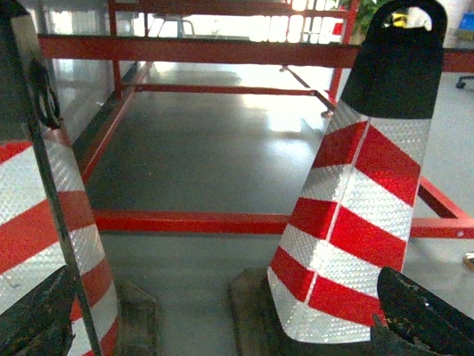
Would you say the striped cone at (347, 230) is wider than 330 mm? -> no
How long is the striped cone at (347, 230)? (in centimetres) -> 55.1 cm
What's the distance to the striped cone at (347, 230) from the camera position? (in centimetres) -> 56.4 cm
